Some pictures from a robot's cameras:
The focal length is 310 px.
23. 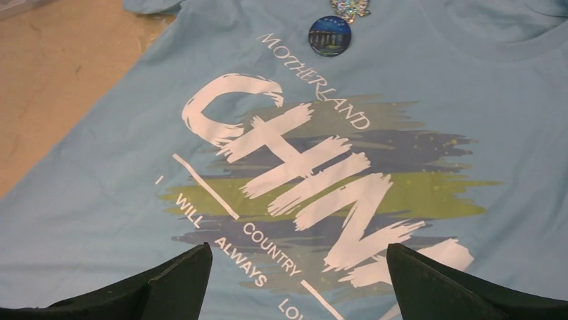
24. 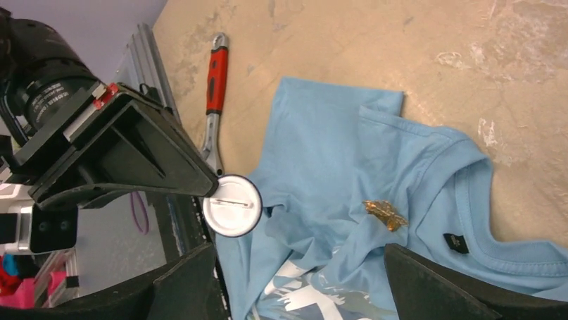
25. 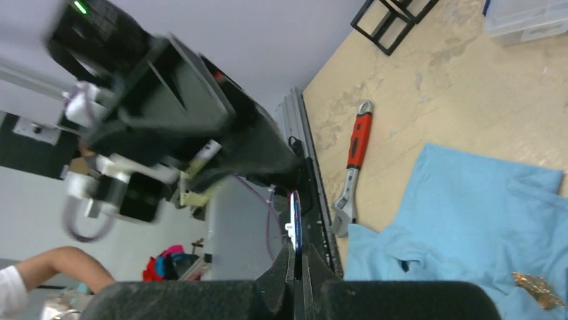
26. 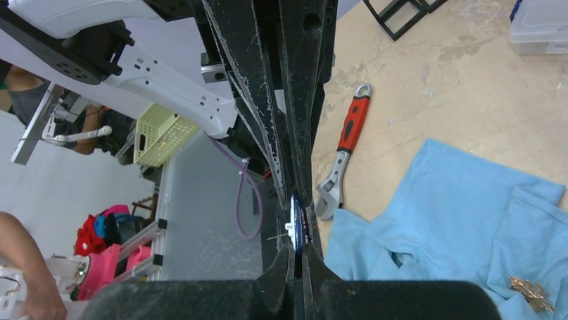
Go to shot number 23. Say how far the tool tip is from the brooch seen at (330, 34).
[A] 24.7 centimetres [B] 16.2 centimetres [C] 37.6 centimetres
[A] 24.7 centimetres
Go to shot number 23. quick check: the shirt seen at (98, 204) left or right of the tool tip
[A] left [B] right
[A] left
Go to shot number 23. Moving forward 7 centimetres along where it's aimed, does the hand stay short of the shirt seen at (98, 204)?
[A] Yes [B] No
[A] Yes
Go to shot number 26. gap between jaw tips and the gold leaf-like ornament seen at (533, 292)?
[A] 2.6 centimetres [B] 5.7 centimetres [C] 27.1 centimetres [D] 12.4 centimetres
[C] 27.1 centimetres
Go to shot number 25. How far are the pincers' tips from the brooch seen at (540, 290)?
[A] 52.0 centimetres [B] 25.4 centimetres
[B] 25.4 centimetres
